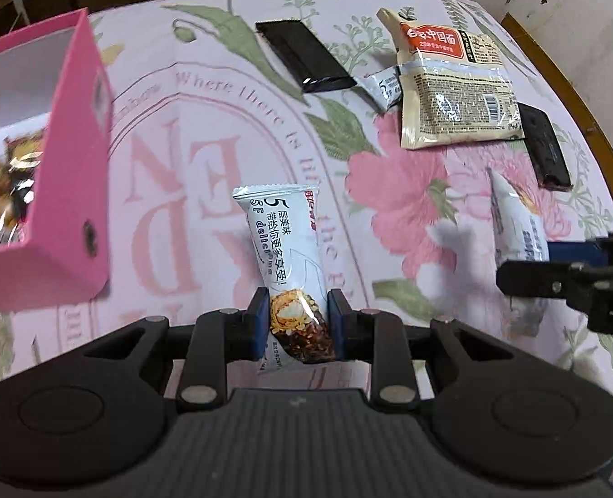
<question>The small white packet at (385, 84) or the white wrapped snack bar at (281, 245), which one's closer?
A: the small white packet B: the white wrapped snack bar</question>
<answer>B</answer>
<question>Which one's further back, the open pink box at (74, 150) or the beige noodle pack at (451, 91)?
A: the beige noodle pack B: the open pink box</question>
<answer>A</answer>
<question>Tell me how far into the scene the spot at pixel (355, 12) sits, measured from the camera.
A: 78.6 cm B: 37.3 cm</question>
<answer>B</answer>
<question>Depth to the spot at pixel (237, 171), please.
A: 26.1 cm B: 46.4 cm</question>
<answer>A</answer>
